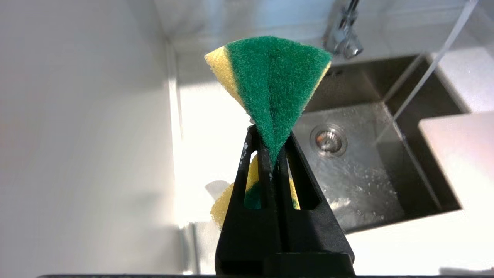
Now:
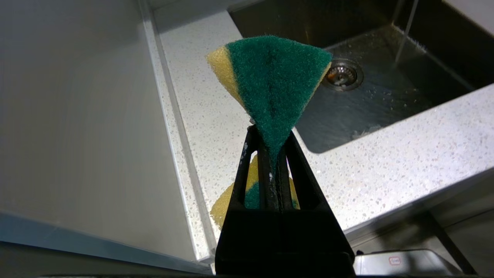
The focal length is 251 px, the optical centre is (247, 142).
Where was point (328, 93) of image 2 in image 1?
[313, 154]
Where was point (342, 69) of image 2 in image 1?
[330, 135]
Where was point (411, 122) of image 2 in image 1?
[364, 237]
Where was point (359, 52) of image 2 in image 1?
[349, 123]
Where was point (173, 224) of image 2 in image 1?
out of view
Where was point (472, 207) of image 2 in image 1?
hidden
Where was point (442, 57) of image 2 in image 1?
[413, 149]
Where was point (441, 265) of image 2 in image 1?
out of view
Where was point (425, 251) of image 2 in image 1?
out of view
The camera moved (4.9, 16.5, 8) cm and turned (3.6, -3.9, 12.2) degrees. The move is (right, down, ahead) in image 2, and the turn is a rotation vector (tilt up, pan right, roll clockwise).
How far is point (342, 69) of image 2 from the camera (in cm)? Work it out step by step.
Match in image 1: (330, 135)
Lens distortion: small
With the camera's turn undone = (330, 135) rotated by (-3.6, 3.9, -12.2) degrees = (347, 131)
Disparity in y = 131 - 69 = 62 px
Pixels from centre = 131 - 142 = -11 px
Depth = (focal length * move down - pixels from centre * move ahead) / disparity = (251 * 16.5 - (-11) * 8) / 62 = (4141.5 - (-88)) / 62 = 4229.5 / 62 = 68.2 cm
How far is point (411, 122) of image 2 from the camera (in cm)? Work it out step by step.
Match in image 1: (364, 237)
Lens distortion: small
With the camera's turn undone = (364, 237) rotated by (-3.6, 3.9, -12.2) degrees = (409, 229)
Disparity in y = 229 - 122 = 107 px
Pixels from centre = 229 - 142 = 87 px
Depth = (focal length * move down - pixels from centre * move ahead) / disparity = (251 * 16.5 - 87 * 8) / 107 = (4141.5 - 696) / 107 = 3445.5 / 107 = 32.2 cm
